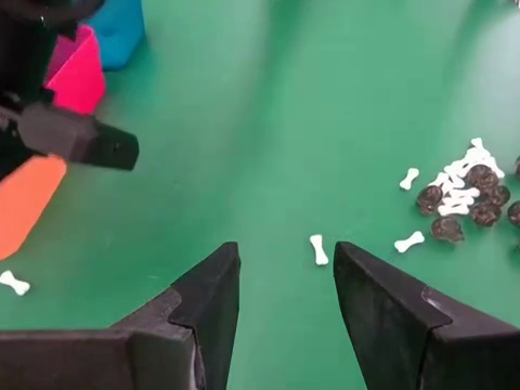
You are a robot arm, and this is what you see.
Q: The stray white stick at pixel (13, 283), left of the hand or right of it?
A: For the stray white stick at pixel (13, 283), it's left.
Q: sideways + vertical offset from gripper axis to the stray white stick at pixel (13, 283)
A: The in-plane displacement from the gripper axis to the stray white stick at pixel (13, 283) amounts to 18.7 centimetres left and 9.0 centimetres down.
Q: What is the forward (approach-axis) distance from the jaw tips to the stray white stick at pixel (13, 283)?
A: Approx. 12.0 centimetres.
